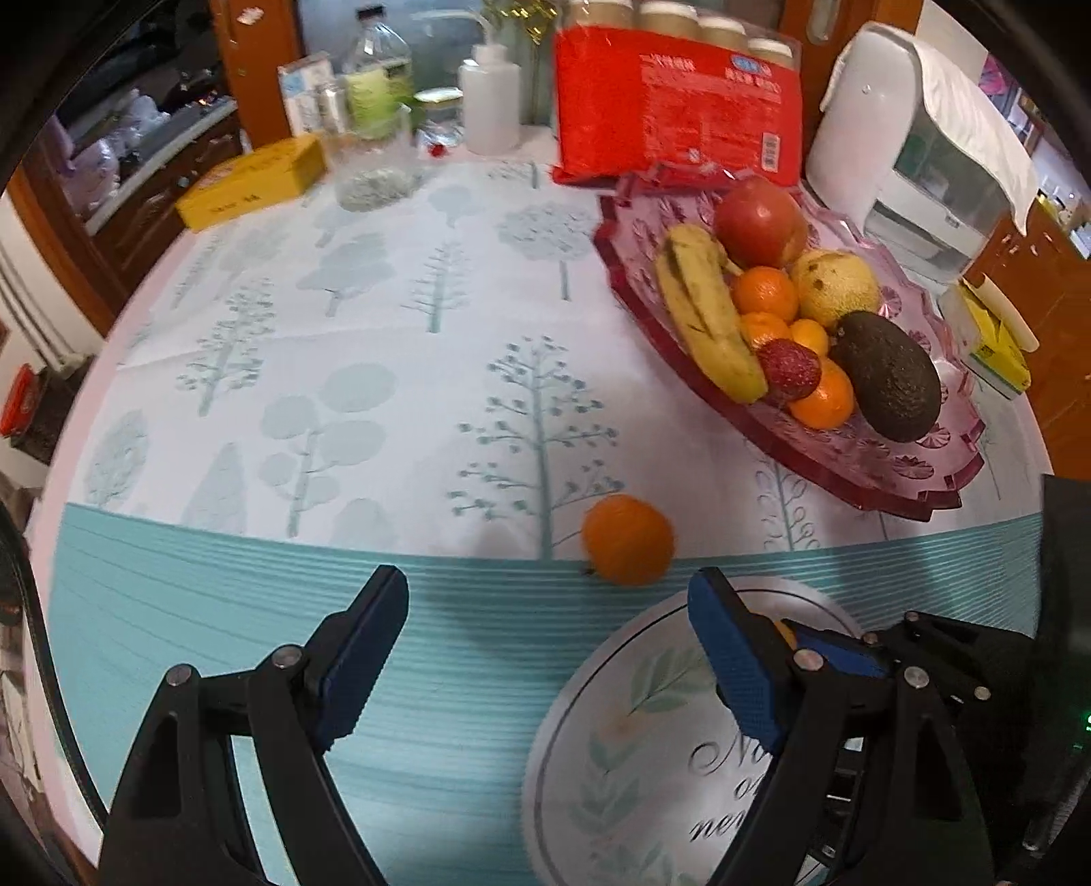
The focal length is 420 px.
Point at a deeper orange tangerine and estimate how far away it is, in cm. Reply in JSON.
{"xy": [628, 539], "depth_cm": 15.3}
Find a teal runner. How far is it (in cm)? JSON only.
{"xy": [205, 614], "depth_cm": 15.9}
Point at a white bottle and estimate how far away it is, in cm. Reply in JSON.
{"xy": [488, 103], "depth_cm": 30.3}
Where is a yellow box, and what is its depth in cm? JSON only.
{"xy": [253, 181], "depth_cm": 29.3}
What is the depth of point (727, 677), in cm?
8.2
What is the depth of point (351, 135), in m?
0.24
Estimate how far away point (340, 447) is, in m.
0.20
